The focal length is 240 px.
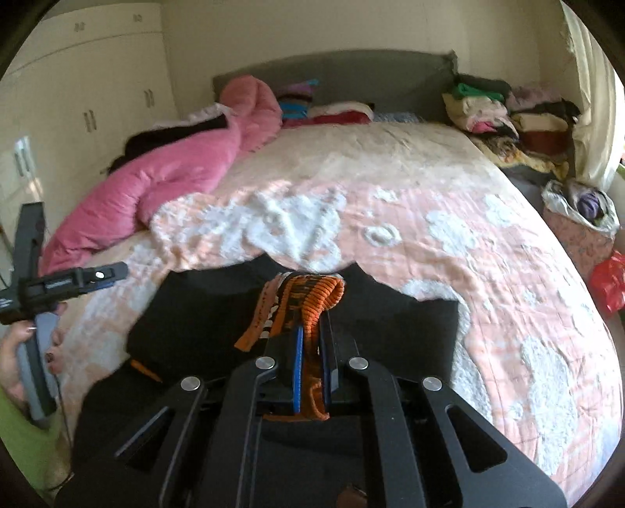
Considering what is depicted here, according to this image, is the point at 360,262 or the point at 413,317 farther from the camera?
the point at 360,262

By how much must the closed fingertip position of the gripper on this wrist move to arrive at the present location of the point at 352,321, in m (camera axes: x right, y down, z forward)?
(0.045, 0.034, 0.127)

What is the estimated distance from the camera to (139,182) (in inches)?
21.23

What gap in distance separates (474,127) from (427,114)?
0.51m

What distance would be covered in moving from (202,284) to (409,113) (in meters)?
1.77

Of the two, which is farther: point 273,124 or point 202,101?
point 202,101

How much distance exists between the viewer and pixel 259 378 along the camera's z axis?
6.7 cm

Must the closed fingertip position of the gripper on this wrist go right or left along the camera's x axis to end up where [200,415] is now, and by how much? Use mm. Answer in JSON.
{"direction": "left", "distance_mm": 33}

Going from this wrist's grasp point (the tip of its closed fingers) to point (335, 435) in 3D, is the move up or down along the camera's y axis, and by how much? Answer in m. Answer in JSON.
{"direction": "down", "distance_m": 0.116}

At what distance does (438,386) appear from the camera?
5.8cm

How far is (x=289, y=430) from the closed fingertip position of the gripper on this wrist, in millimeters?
123

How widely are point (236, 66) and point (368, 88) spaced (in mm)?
1287

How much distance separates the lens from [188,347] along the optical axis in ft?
0.76

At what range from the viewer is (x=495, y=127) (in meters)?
0.93

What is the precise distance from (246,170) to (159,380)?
2.511 ft

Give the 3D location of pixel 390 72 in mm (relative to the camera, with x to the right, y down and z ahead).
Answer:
(604, -1382, 1332)

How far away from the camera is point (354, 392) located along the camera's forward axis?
2.57 inches

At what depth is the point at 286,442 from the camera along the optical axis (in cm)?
16.1

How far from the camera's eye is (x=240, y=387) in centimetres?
6.2

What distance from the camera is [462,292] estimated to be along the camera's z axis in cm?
27.0

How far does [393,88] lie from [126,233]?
186.0 cm

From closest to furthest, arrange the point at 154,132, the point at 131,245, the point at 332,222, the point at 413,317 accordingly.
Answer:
the point at 413,317 → the point at 332,222 → the point at 131,245 → the point at 154,132

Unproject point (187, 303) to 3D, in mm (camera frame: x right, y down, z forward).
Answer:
(-165, 63, 288)

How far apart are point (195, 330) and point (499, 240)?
50.8 centimetres

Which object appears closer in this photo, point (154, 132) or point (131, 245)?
point (131, 245)

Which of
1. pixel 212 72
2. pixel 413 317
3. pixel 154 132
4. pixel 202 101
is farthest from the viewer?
pixel 202 101

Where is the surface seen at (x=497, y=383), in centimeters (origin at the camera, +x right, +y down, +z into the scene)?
(19.4, 13.1, 16.5)
